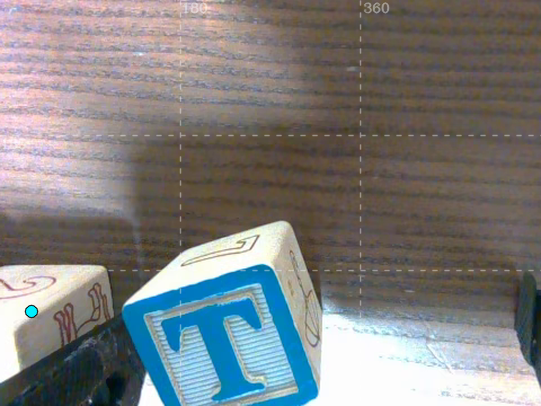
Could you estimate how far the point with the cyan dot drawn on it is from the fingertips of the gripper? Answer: I estimate 6.4 cm.
